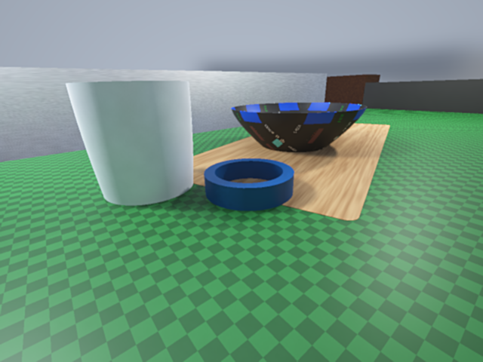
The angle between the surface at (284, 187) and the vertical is 0 deg.
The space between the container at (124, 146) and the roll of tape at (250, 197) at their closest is 0.02 metres.
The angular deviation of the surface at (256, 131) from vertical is 40 deg.
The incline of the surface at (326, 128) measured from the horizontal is 53 deg.
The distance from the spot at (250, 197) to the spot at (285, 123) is 0.18 metres.
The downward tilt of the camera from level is 21 deg.
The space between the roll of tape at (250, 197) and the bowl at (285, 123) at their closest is 0.09 metres.
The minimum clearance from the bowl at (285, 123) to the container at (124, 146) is 0.12 metres.
